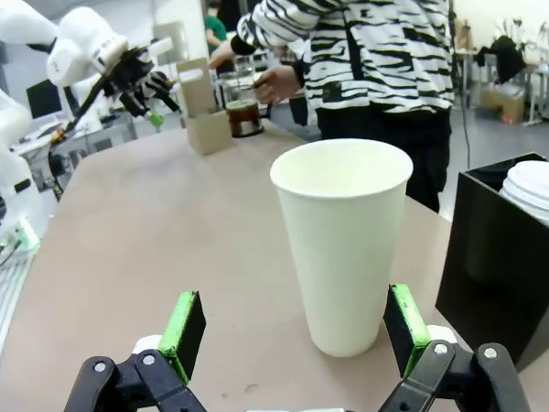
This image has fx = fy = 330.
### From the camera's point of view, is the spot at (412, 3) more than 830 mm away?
No.

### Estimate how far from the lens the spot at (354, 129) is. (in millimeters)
611

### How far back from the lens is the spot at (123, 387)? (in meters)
0.081

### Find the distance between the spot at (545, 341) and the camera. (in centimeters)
18.5

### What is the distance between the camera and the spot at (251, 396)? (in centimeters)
23.4

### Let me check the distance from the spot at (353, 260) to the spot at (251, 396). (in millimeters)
142

